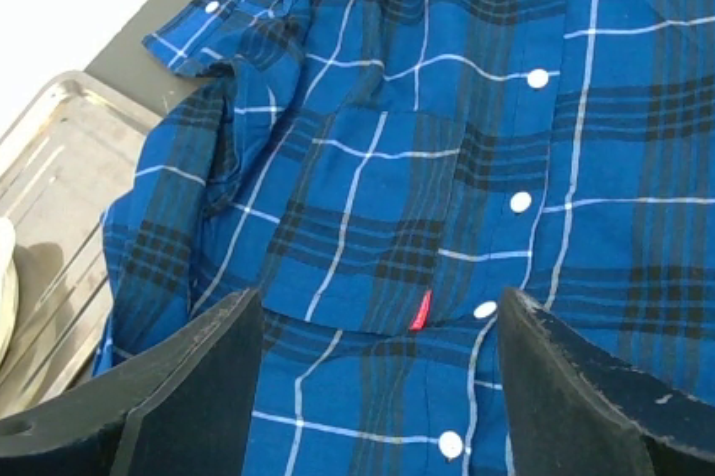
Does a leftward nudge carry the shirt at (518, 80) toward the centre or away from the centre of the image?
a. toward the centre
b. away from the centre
a
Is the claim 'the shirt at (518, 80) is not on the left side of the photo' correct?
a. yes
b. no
a
